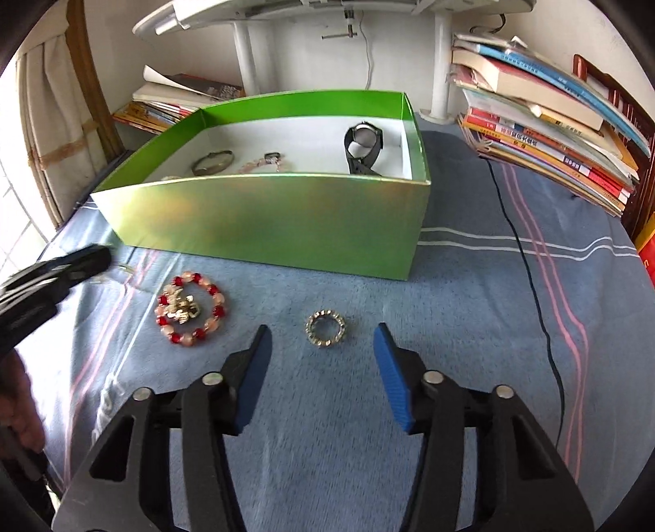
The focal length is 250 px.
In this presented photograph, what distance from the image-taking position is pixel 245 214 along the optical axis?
0.450 feet

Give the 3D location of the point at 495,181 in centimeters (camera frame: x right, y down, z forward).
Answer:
(18.7, -9.2, 21.6)

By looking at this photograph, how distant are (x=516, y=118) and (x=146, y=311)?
1.321ft

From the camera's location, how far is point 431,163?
0.788ft

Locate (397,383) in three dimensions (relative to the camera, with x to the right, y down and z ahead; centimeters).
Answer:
(2.5, 4.0, 7.7)

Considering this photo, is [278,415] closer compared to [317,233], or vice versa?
[278,415]

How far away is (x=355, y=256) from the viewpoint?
0.145 m

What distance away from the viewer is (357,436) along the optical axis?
0.102 m

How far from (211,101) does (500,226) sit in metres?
0.459

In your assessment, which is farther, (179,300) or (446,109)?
(446,109)

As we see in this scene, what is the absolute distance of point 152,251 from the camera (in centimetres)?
19.8

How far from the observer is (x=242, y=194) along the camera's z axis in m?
0.125

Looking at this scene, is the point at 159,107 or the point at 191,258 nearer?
the point at 191,258

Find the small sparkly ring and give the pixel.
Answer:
(326, 328)

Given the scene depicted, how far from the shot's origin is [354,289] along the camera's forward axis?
15.6cm

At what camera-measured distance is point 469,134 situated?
0.282m

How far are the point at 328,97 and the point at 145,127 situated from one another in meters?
0.405

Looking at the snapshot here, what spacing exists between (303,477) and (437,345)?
0.100 metres
